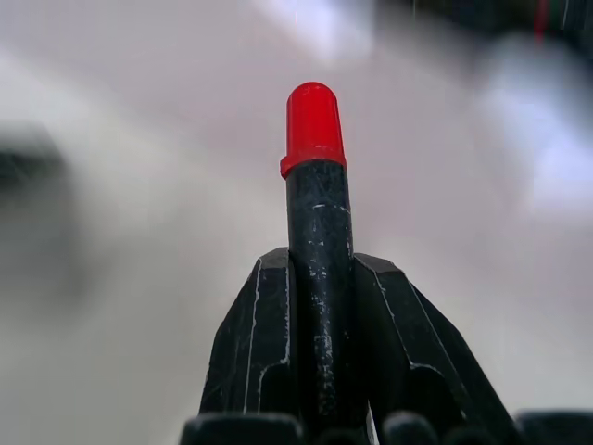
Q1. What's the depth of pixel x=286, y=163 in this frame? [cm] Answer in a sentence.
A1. From the viewpoint of this photo, pixel x=286, y=163 is 10.3 centimeters away.

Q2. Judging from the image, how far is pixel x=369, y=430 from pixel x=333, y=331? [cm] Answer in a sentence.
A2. The 3D distance between pixel x=369, y=430 and pixel x=333, y=331 comes to 1.9 centimeters.

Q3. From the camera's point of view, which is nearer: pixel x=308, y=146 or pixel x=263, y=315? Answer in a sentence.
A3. Out of pixel x=308, y=146 and pixel x=263, y=315, closest to the camera is pixel x=263, y=315.

